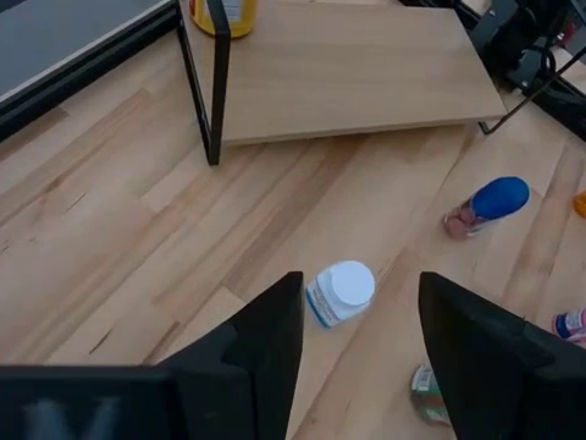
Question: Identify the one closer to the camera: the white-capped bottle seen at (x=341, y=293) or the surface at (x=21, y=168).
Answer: The white-capped bottle seen at (x=341, y=293).

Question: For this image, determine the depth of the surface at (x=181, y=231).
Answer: Approx. 0.403 meters.

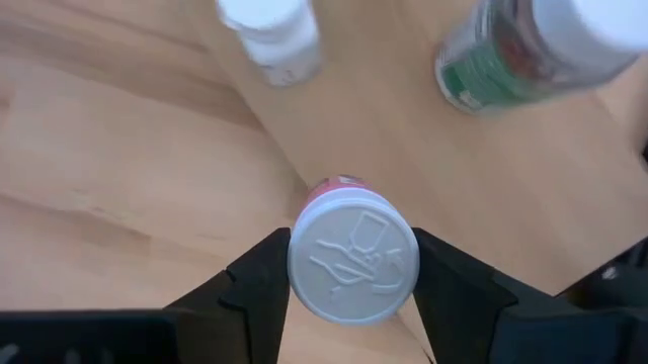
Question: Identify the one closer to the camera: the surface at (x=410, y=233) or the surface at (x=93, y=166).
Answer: The surface at (x=410, y=233).

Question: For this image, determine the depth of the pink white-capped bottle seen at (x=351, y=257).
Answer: Approx. 0.091 meters.

